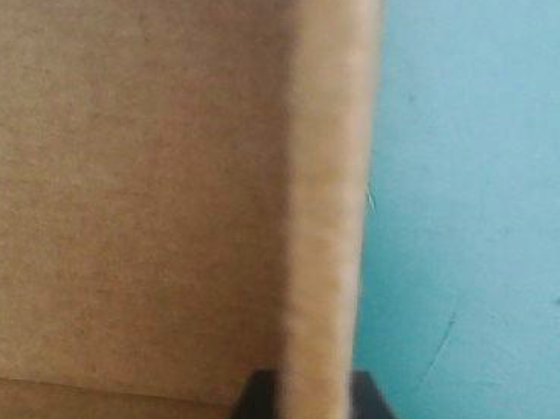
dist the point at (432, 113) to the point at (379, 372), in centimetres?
Roughly 9.4 centimetres
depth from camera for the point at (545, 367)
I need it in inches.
Roughly 10.3 inches
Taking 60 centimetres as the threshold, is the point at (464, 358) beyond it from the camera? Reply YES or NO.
NO
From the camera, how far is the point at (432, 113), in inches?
Roughly 10.4 inches
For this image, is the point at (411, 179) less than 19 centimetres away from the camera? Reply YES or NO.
NO
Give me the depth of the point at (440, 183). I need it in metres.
Roughly 0.264 metres
